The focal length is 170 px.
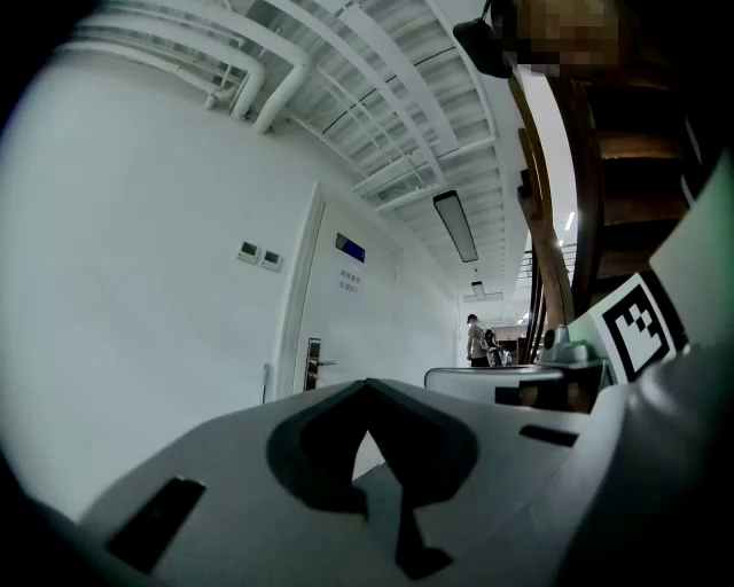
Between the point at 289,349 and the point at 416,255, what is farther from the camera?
the point at 416,255

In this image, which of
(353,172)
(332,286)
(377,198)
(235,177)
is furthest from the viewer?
(377,198)

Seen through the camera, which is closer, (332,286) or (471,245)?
(332,286)

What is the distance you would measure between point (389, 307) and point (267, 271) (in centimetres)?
104.9

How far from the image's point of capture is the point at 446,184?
109.5cm

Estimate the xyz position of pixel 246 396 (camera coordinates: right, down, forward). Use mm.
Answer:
(-524, 451, 600)

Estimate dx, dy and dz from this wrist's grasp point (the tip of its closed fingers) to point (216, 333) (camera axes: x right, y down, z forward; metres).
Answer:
(-0.609, 0.107, 0.447)

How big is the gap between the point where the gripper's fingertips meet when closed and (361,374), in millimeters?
1181

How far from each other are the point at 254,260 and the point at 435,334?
242.1cm

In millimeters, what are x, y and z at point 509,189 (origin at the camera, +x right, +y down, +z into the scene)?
(1341, -969, 1191)

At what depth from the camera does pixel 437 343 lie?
2.468 metres

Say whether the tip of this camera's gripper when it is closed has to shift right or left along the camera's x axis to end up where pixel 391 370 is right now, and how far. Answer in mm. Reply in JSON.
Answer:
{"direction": "right", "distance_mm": 220}

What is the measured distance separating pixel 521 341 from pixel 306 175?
141.67 inches

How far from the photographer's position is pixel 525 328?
13.428 feet

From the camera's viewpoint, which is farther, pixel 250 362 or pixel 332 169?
pixel 332 169

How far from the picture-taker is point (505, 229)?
5.869 ft

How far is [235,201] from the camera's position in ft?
2.105

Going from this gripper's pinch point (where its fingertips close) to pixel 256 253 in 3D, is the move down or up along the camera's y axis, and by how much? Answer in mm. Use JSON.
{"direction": "up", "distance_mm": 236}

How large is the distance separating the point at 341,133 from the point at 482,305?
16.422 ft

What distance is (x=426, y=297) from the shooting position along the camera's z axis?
226.3cm

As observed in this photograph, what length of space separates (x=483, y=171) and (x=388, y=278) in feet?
4.320

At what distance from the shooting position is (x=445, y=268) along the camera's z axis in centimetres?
319.5

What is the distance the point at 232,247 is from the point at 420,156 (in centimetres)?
123.4

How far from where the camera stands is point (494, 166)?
1078mm

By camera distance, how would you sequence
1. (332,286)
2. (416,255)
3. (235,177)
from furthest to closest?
(416,255) > (332,286) > (235,177)

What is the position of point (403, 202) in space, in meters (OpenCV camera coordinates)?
(0.323, -0.794, 1.386)

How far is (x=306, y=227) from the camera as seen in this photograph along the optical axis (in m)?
0.917
